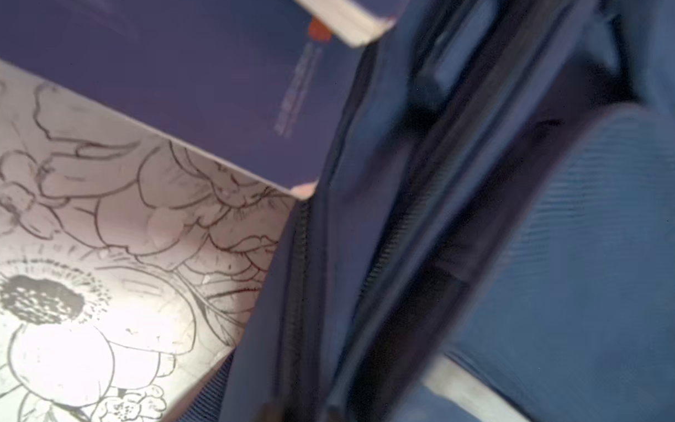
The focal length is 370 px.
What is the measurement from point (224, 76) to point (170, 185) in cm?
4.9

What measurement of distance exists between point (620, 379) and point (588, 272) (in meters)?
0.063

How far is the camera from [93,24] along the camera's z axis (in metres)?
0.070

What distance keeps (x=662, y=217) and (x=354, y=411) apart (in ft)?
0.383

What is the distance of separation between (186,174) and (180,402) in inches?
3.27

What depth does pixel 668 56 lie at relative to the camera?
0.119 meters

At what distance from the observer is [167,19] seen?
7.3 centimetres

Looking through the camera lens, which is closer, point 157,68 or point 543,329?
point 157,68

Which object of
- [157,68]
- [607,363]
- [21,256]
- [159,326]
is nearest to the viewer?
[157,68]

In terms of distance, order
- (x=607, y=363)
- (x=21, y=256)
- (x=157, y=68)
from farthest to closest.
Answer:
(x=607, y=363) > (x=21, y=256) > (x=157, y=68)

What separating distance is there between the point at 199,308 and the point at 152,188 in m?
0.044

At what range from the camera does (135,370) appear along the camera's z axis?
0.125m

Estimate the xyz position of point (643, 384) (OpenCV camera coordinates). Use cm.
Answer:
(12.6, 6.8, 17.0)

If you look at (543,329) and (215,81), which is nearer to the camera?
(215,81)

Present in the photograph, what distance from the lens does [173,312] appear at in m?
0.126

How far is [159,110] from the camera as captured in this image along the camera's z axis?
0.077 meters

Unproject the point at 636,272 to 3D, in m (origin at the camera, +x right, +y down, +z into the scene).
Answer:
(0.101, 0.020, 0.138)

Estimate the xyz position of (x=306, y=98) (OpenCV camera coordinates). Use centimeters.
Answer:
(-0.8, -2.5, 8.8)

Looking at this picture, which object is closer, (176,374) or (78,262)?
(78,262)

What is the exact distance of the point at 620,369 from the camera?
158 millimetres

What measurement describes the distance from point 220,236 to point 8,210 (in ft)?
0.200

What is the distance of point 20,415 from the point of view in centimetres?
11.2

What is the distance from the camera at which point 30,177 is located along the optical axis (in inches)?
3.81
